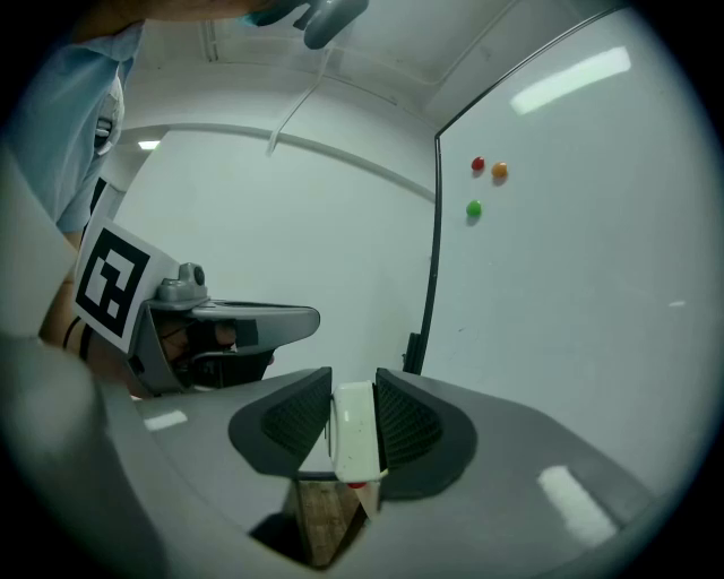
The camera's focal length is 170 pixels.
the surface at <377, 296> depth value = 91.5 cm
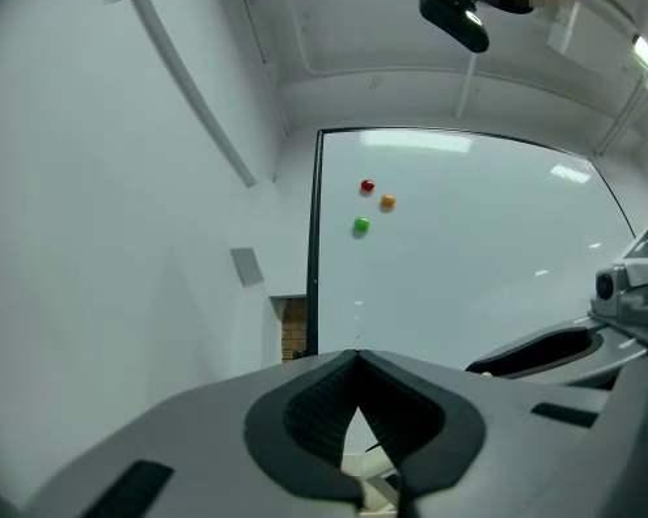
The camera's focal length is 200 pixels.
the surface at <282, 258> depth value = 113.0 cm
